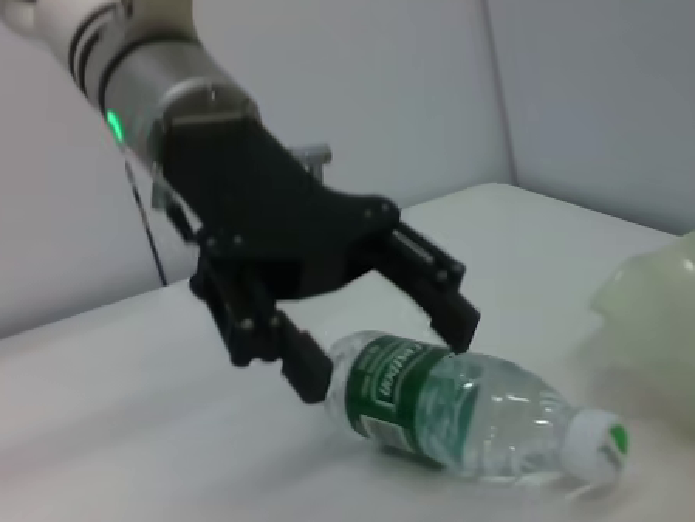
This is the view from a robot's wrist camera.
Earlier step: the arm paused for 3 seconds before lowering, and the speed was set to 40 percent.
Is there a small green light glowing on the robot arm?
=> Yes, a small green light is glowing on the arm.
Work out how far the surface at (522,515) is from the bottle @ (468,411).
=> 5.5 centimetres
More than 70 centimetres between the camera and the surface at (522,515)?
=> no
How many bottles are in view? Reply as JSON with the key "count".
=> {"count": 1}
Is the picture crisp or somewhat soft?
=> The picture is somewhat soft and blurry, without crisp detail.
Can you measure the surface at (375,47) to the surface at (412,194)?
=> 15.4 centimetres
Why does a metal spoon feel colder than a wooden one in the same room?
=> Metal conducts heat away from your hand faster than wood does.
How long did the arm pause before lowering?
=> The arm paused for 3 seconds before lowering.
